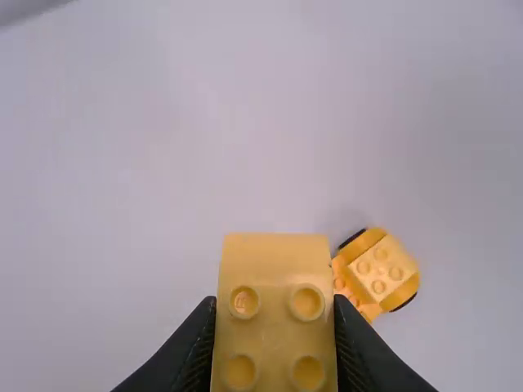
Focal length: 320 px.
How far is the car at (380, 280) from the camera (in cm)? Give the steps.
Actual span ≈ 5.9 cm
Endpoints: (345, 241), (403, 306)
Apparent span = sqrt((403 - 345)^2 + (306 - 241)^2) = 87 px
Depth = focal length * actual span / apparent span = 320 * 5.9 / 87 = 21.7 cm
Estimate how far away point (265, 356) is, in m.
0.078
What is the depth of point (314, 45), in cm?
33.5
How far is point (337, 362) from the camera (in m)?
0.081
